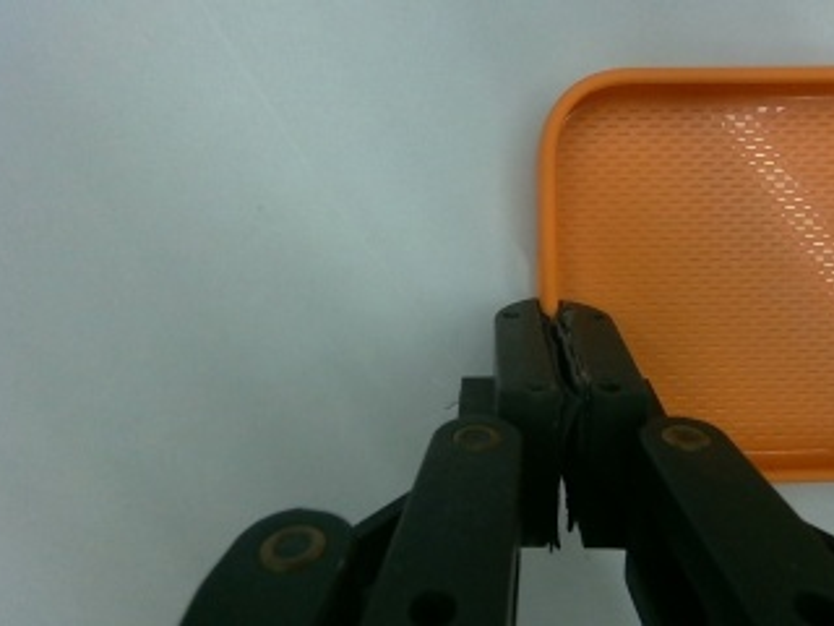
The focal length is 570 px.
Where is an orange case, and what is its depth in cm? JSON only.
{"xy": [798, 215], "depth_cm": 10.8}
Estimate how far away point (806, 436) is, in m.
0.114
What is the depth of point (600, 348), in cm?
8.0
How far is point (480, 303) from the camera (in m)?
0.110
